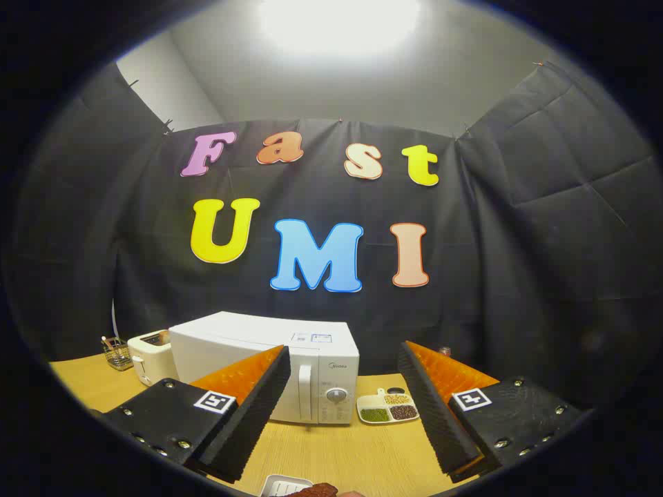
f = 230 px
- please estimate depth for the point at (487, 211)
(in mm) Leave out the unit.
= 781
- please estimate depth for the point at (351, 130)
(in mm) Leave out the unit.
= 1040
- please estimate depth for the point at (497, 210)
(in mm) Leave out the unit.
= 731
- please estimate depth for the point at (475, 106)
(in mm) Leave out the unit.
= 1533
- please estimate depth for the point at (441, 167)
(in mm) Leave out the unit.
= 977
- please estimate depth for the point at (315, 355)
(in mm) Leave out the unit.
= 362
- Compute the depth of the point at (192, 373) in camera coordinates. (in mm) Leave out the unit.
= 348
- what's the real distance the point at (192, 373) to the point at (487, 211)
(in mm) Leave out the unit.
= 1165
